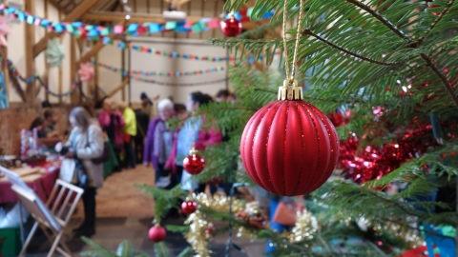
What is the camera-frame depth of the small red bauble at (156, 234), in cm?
144.7
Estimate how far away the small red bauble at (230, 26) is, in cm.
102.5
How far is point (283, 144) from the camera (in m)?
0.42
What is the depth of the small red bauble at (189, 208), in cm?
121.6
